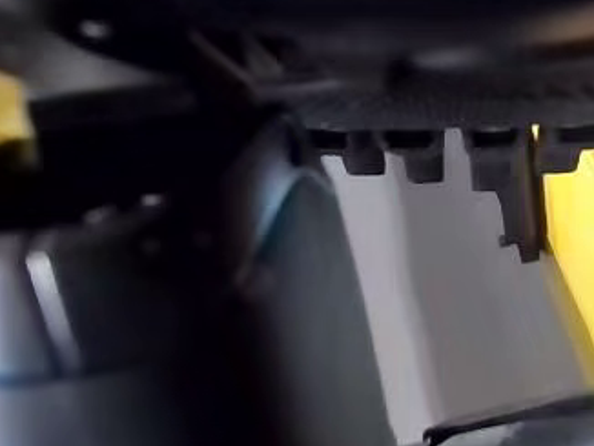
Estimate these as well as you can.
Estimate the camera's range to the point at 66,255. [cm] 5.2 centimetres
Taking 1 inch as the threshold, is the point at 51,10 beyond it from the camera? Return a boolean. True
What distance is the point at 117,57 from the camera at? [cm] 6.8 centimetres
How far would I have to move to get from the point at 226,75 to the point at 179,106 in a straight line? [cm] 0.6 centimetres
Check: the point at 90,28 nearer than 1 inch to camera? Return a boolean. False
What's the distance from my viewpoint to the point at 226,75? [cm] 6.7 centimetres
